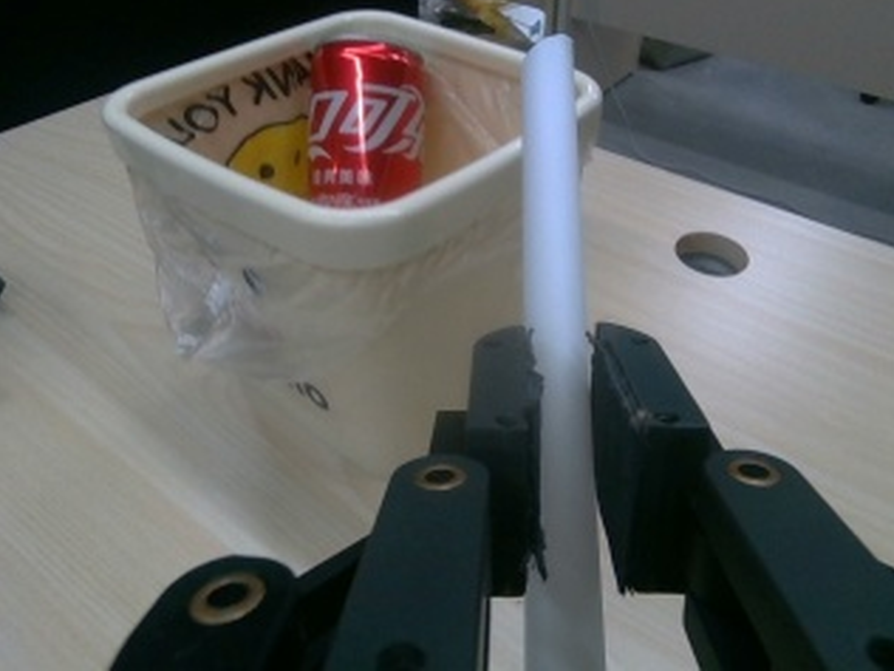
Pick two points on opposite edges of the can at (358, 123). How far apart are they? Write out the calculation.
Actual size ≈ 5.2 cm
Opposite edges: (309, 123), (420, 123)
Size in pixels = 420 − 309 = 111 px
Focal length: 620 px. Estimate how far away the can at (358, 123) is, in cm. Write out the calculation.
Distance from the camera = focal length × actual size ÷ size in pixels = 620 × 5.2 ÷ 111 = 29.0 cm
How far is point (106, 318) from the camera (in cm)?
36.1
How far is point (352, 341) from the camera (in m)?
0.21
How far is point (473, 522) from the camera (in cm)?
6.1
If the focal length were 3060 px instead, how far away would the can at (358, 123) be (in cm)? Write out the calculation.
Distance from the camera = focal length × actual size ÷ size in pixels = 3060 × 5.2 ÷ 111 = 143.4 cm
